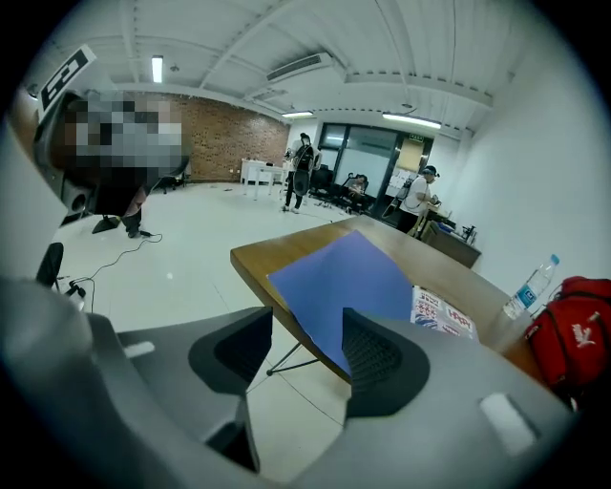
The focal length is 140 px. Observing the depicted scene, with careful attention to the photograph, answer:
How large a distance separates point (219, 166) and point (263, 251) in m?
4.915

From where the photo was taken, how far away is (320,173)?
13.774ft

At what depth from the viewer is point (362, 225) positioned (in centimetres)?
47.9

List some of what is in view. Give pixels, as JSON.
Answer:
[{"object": "blue cover", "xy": [349, 281]}]

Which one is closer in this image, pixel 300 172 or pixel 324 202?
pixel 300 172

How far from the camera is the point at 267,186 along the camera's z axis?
14.670ft

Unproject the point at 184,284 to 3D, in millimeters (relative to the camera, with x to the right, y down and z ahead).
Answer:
(-927, 334, 886)

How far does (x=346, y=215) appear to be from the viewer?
3311 millimetres

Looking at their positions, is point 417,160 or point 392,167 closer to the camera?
point 417,160

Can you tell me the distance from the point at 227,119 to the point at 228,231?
3.950m

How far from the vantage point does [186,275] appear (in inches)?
37.77

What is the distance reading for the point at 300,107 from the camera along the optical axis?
3526 millimetres

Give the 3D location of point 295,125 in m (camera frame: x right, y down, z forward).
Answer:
(-0.392, -4.061, 4.333)

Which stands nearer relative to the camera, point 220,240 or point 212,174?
point 220,240

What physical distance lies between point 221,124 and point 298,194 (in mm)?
3524

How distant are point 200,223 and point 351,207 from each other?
3.291m

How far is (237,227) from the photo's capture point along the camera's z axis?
70.61 inches

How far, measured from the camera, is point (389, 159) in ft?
10.322
